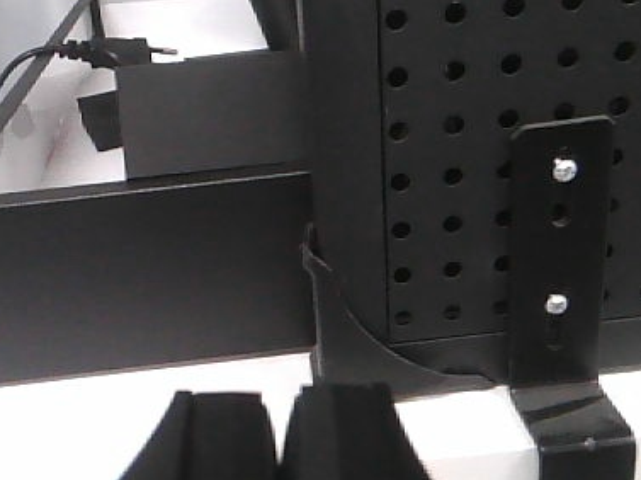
Measured from the camera, the farther of point (242, 460) and point (572, 358) is point (572, 358).
Point (373, 424) lies at roughly 100 millimetres from the camera.
The distance from the camera to point (442, 19) is 233 millimetres.
